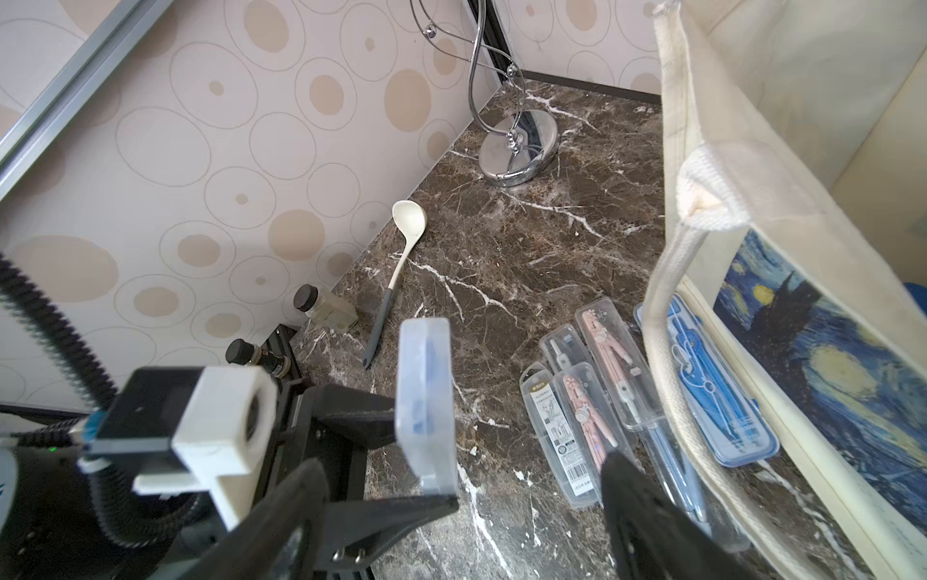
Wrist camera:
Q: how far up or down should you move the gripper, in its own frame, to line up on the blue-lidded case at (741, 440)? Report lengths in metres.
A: Down 0.147 metres
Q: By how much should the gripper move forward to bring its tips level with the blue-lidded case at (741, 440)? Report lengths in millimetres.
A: Roughly 135 millimetres
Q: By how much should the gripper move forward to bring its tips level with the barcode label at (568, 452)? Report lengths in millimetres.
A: Roughly 169 millimetres
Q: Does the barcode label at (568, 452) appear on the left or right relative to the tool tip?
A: Right
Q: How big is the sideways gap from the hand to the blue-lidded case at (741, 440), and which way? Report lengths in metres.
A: Right 0.241 metres
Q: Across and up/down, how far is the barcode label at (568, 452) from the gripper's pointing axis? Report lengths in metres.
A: Right 0.108 metres, down 0.205 metres
